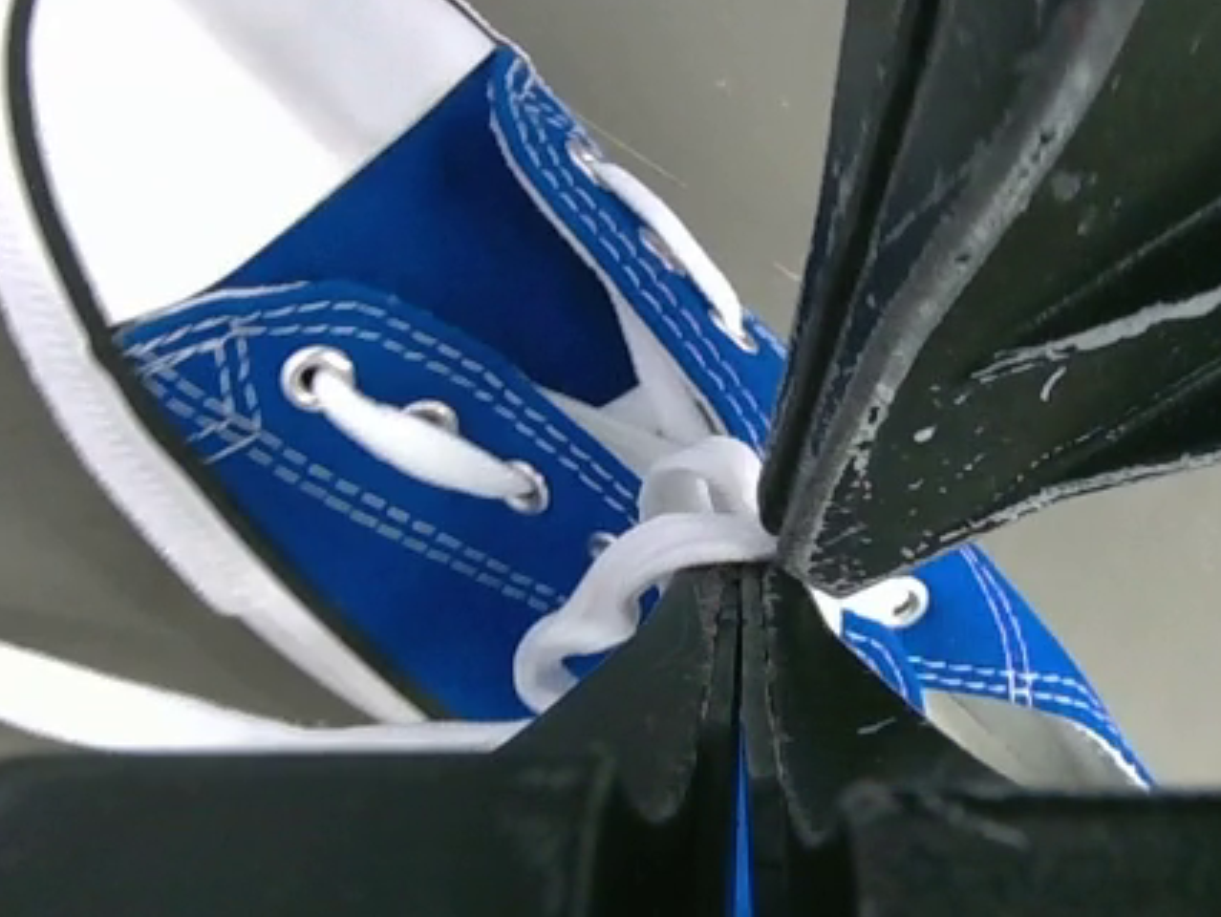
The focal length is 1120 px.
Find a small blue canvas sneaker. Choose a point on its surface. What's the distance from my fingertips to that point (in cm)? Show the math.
Where the fingertips would meet: pixel (741, 564), depth ≈ 14.9 cm
Small blue canvas sneaker: pixel (411, 376), depth ≈ 15.9 cm
Ahead = object depth − fingertip depth = 15.9 − 14.9 = 1.0 cm
Right of the fingertips ≈ -4.7 cm
Down from the fingertips ≈ -2.5 cm
Distance = √(ahead² + right² + down²) = √(1.0² + (-4.7)² + (-2.5)²) = 5.4 cm
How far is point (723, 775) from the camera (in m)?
0.078
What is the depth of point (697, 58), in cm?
23.4
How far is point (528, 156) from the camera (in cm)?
15.9
